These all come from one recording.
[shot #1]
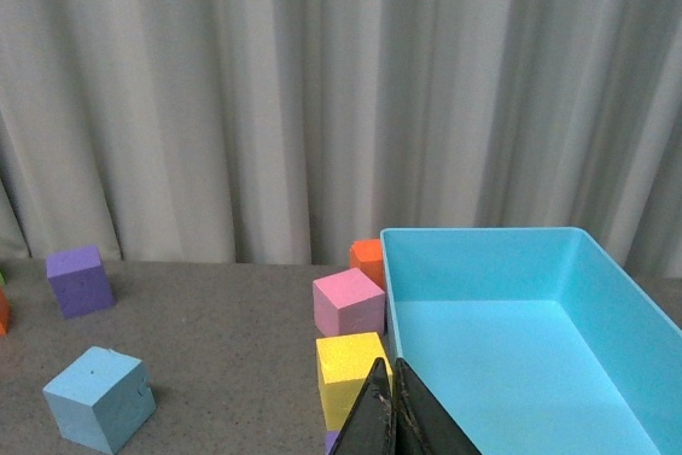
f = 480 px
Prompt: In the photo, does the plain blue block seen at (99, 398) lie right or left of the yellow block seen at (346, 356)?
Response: left

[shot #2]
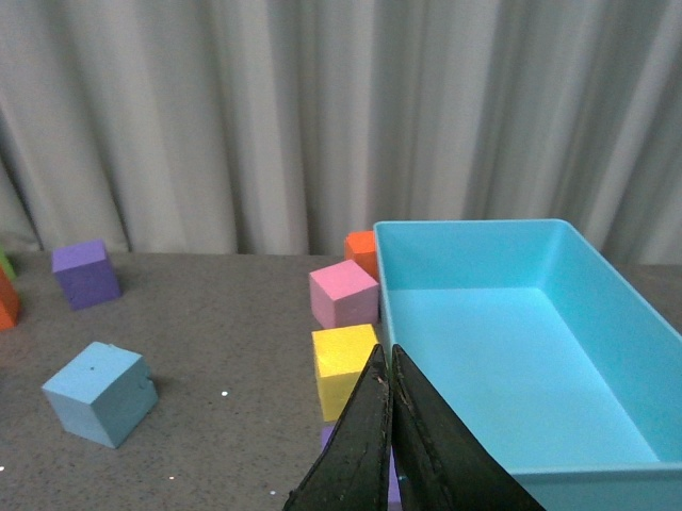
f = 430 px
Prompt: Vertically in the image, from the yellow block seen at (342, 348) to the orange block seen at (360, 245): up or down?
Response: up

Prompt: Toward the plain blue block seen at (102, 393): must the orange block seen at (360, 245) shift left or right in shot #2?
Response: left

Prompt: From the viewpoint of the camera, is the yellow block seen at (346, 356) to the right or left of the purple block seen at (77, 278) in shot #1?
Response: right

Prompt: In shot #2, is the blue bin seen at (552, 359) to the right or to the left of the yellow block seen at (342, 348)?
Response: right

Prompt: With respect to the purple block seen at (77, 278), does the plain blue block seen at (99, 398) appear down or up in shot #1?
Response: down

